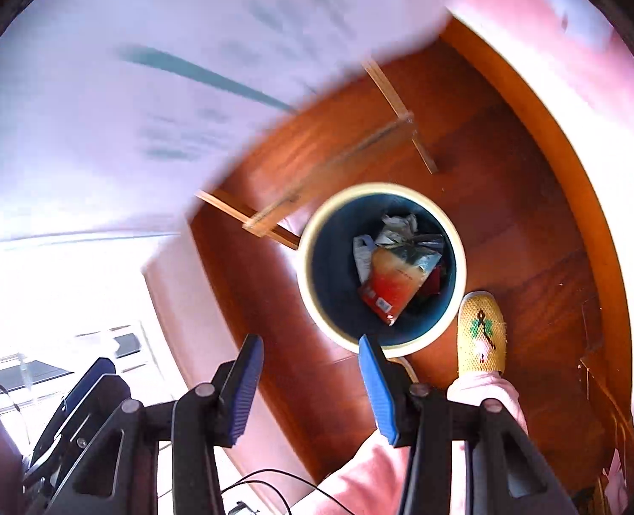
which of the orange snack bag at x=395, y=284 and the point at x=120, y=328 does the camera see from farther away the point at x=120, y=328
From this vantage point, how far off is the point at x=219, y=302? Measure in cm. 77.6 cm
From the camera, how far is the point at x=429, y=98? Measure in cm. 49.0 cm
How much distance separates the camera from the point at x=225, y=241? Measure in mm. 849 mm
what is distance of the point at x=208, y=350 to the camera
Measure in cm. 64.6 cm
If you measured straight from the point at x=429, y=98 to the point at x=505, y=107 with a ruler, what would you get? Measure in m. 0.186 m
